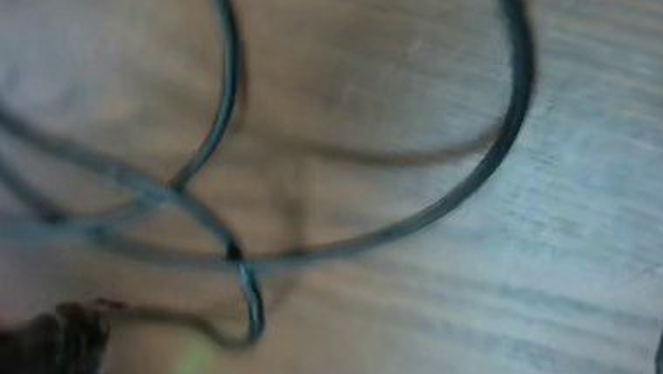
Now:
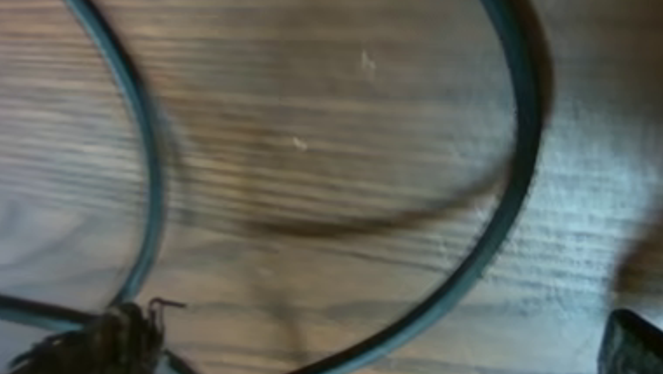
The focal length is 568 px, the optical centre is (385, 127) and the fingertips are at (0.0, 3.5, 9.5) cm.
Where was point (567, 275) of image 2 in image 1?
[516, 215]
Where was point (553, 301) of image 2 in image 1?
[501, 231]
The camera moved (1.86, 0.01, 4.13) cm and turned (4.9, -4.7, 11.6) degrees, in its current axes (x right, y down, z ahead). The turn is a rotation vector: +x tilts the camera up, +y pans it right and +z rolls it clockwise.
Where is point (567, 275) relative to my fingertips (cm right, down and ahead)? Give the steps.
In image 1: (516, 215)
Lens distortion: small
Without the rotation = (516, 215) rotated by (-4.9, 4.7, -11.6) degrees = (589, 234)
Shift in y = 234 − 275 = -41 px
Pixels from centre = 234 − 127 = 107 px
Depth = (focal length × move down − pixels from centre × move ahead) / shift = (568 × 0.01 − 107 × 4.13) / (-41) = (5.68 − 441.91) / (-41) = -436.23 / (-41) = 10.6 cm
Right of the camera = (x − centre x) × depth / focal length = (567 − 385) × 10.6 / 568 = 3.4 cm
Down from the camera = (y − centre y) × depth / focal length = (275 − 127) × 10.6 / 568 = 2.8 cm
From the fingertips = (right, down, depth) − fingertips = (3.4, 2.8, 10.6) − (0.0, 3.5, 9.5) = (3.4, -0.7, 1.1) cm
Between the fingers? maybe
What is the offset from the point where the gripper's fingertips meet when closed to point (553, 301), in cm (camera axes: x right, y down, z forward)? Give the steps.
In image 1: (501, 231)
Lens distortion: small
Without the rotation = (501, 231) rotated by (-4.9, 4.7, -11.6) degrees = (577, 253)
Shift in y = 253 − 301 = -48 px
Pixels from centre = 253 − 127 = 126 px
Depth = (focal length × move down − pixels from centre × move ahead) / shift = (568 × 0.01 − 126 × 4.13) / (-48) = (5.68 − 520.38) / (-48) = -514.7 / (-48) = 10.7 cm
Right of the camera = (x − centre x) × depth / focal length = (553 − 385) × 10.7 / 568 = 3.2 cm
Down from the camera = (y − centre y) × depth / focal length = (301 − 127) × 10.7 / 568 = 3.3 cm
From the fingertips = (right, down, depth) − fingertips = (3.2, 3.3, 10.7) − (0.0, 3.5, 9.5) = (3.2, -0.2, 1.2) cm
Between the fingers? maybe
